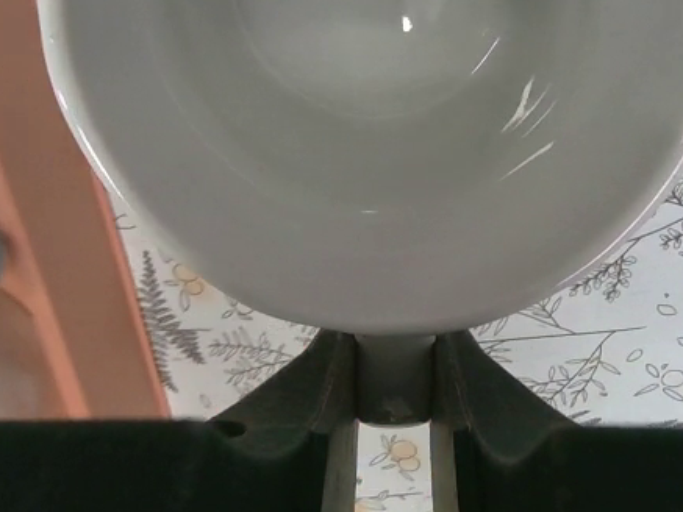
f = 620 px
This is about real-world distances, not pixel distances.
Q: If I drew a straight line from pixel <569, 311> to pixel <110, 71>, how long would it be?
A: 16.8cm
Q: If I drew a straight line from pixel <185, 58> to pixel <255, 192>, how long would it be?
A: 2.7cm
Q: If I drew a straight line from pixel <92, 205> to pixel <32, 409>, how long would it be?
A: 7.2cm
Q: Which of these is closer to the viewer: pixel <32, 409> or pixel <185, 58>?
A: pixel <185, 58>
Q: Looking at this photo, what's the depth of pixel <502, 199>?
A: 10.7cm
